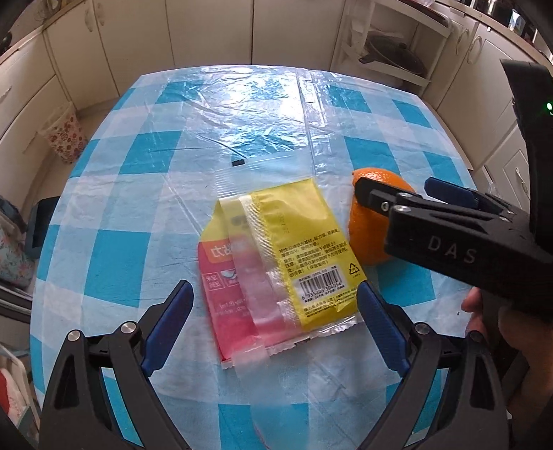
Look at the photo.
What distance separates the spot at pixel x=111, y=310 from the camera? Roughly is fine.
Approximately 0.11 m
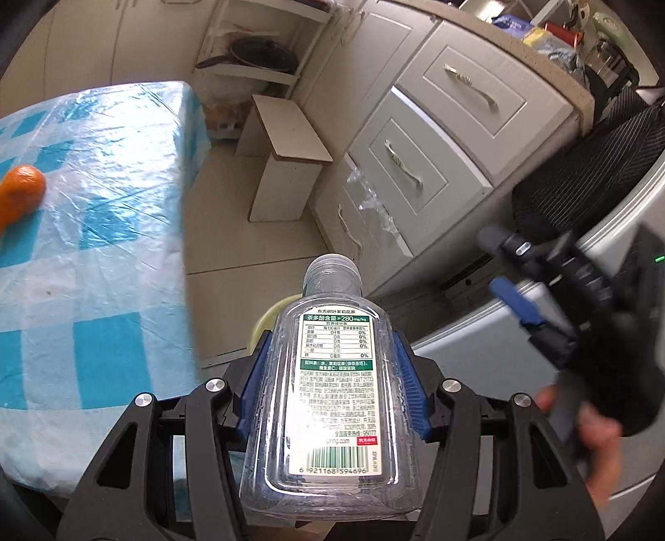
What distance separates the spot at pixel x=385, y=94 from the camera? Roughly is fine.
Approximately 0.49 m
